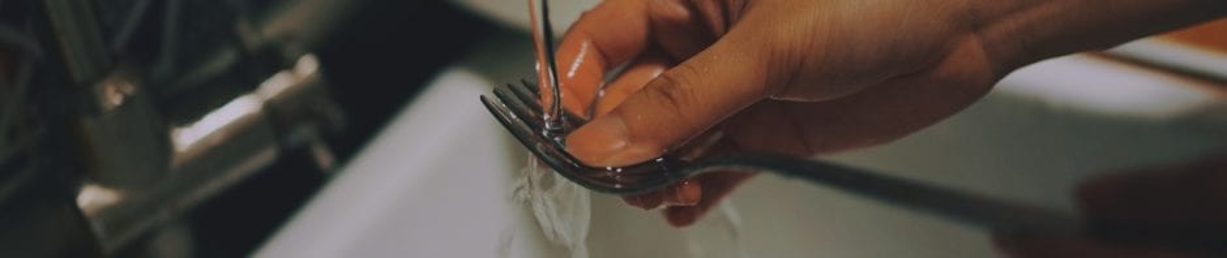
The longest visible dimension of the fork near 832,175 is 7.1 in.
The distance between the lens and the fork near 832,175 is 19.4 in.
